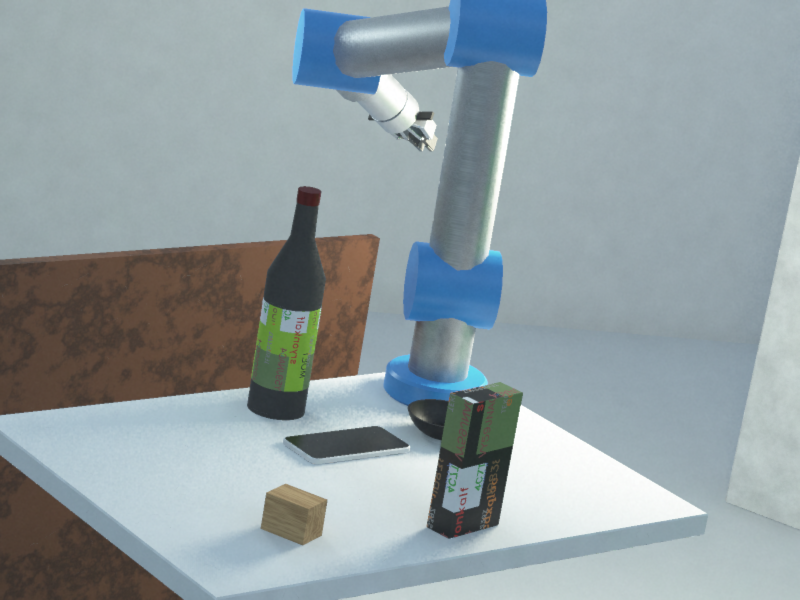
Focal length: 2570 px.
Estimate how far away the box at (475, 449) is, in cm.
307.1
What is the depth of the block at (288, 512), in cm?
297.8
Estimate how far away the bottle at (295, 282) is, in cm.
337.2
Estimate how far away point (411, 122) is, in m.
3.700
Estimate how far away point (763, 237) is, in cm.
615.6
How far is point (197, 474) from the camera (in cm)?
310.2
